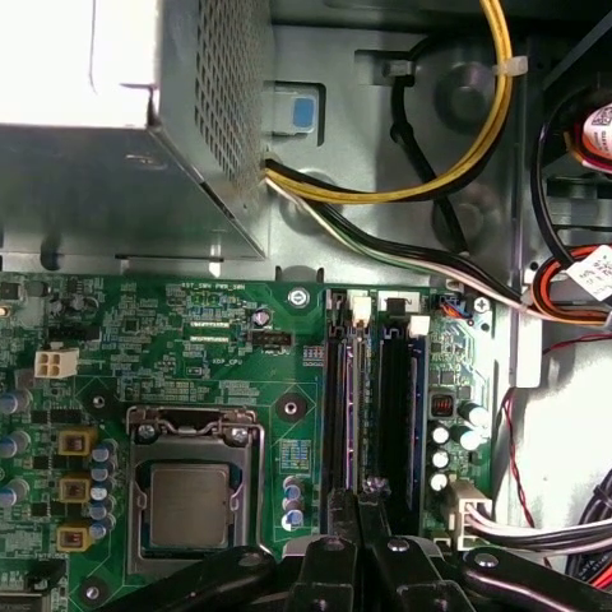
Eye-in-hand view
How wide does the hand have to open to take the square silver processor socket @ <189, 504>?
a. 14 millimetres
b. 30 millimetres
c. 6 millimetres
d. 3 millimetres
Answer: b.
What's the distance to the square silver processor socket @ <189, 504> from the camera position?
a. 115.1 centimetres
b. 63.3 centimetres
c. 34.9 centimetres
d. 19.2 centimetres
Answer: d.
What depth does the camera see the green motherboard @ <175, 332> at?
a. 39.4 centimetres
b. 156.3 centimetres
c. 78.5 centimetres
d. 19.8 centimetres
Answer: d.
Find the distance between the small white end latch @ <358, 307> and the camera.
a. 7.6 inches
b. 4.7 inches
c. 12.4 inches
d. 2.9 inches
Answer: a.
